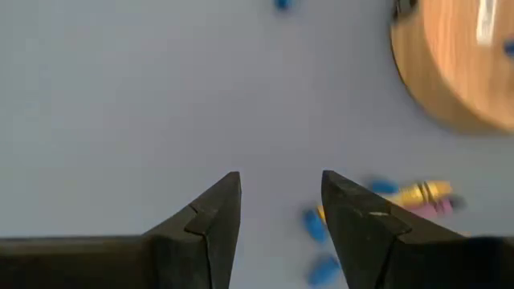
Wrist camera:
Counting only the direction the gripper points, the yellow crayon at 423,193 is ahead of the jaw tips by 5.4 cm.
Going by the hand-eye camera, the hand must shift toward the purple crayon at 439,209 down.
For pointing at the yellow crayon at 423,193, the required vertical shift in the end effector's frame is down.
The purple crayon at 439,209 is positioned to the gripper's right.
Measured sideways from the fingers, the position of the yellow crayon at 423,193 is 10.0 cm right.
